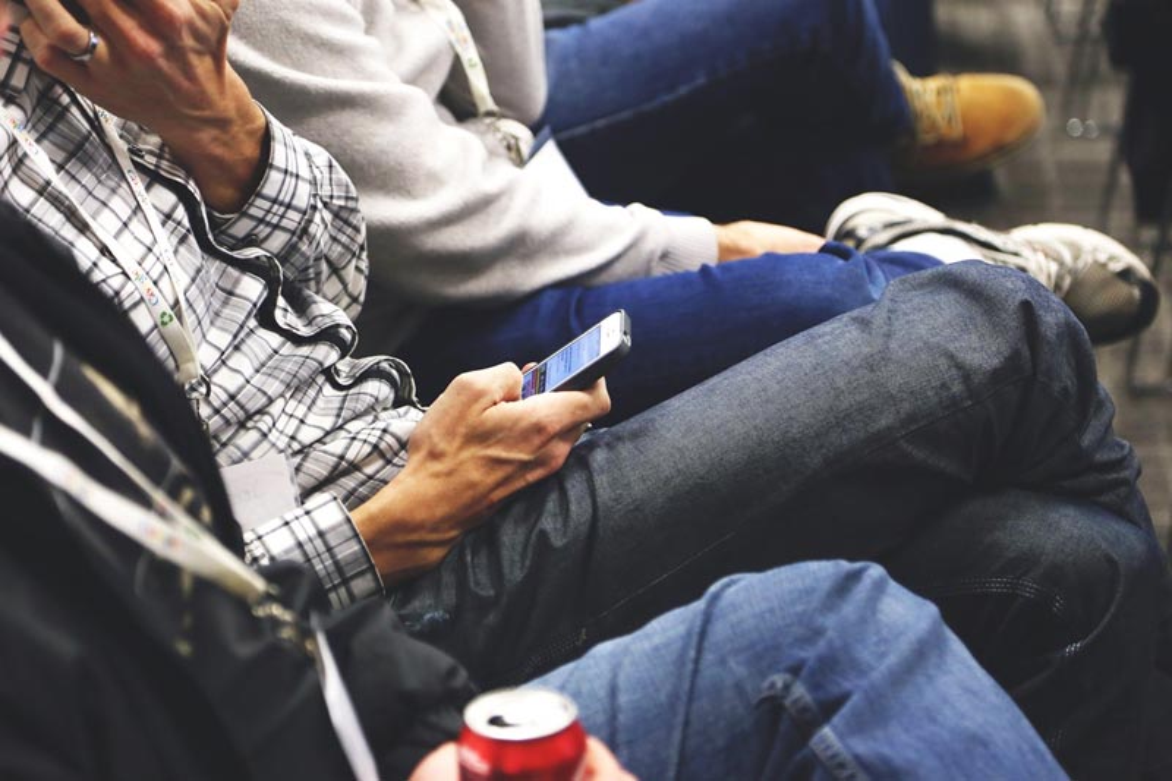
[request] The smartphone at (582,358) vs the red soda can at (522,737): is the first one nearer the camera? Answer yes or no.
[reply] No.
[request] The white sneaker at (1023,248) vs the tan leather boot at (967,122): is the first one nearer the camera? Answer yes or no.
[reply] Yes.
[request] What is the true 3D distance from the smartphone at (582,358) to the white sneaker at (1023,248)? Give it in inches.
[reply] Around 21.3in.
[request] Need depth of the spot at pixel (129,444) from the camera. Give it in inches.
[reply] 45.4in.
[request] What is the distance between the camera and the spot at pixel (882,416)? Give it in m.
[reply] It's 1.467m away.
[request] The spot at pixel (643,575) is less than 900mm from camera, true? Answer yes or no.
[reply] No.
